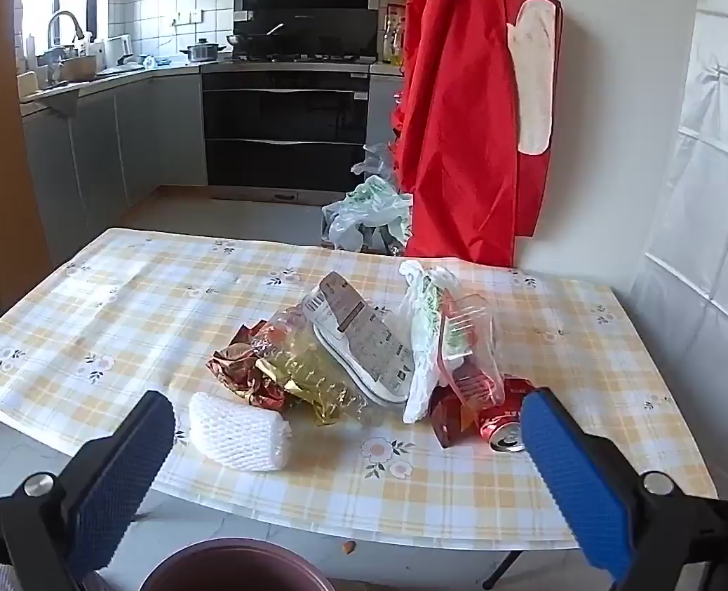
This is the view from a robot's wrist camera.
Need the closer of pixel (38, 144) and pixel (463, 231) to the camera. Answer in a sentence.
Pixel (463, 231) is closest.

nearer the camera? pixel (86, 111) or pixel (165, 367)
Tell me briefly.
Should be pixel (165, 367).

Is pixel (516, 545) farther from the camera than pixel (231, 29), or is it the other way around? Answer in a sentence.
Pixel (231, 29) is deeper.

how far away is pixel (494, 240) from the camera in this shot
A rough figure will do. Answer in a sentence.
The camera is 0.83m from pixel (494, 240).

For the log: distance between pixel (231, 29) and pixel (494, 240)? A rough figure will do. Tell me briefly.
2.39m

